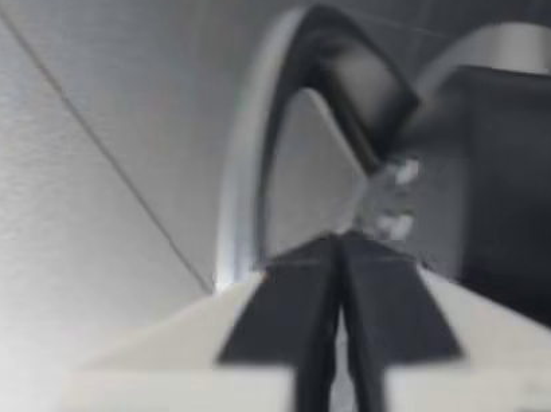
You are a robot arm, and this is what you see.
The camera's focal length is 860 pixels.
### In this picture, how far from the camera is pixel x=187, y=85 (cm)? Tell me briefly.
Somewhere near 40.1 cm.

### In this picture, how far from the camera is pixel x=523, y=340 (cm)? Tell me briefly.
Somewhere near 7.3 cm.

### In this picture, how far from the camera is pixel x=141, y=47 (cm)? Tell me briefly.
Somewhere near 39.4 cm.

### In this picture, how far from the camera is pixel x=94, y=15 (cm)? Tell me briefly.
Somewhere near 38.9 cm.

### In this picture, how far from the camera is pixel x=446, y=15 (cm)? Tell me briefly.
Somewhere near 38.3 cm.

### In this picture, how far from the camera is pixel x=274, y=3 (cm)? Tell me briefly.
Somewhere near 38.4 cm.

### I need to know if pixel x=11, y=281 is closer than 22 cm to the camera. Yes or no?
No.

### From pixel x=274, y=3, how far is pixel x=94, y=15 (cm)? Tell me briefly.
Somewhere around 8.0 cm.

